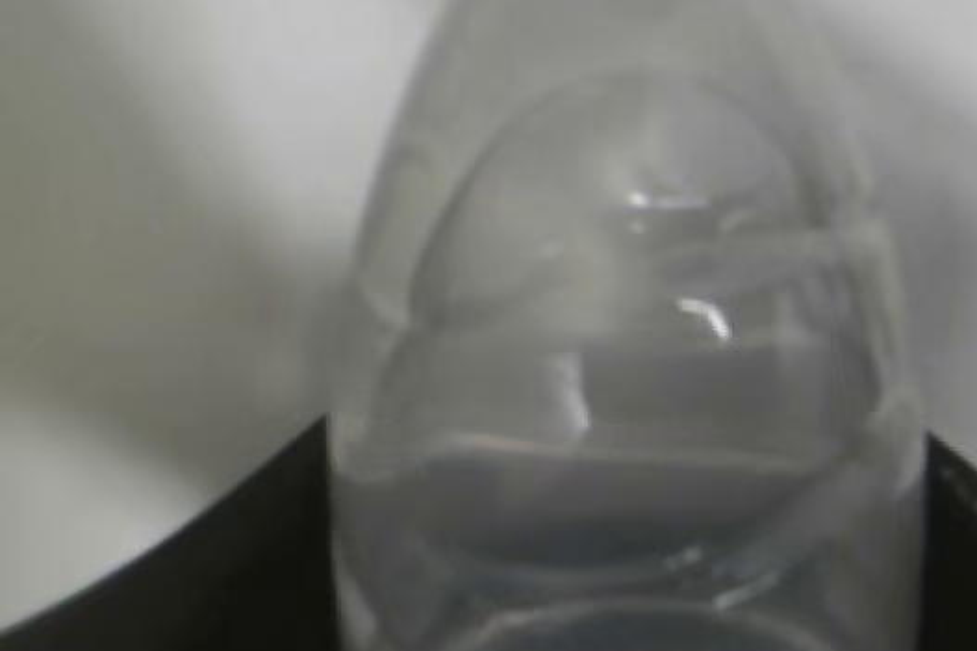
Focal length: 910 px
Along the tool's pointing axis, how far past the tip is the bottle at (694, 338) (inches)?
0.6 in.
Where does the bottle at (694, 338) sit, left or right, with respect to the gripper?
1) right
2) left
1
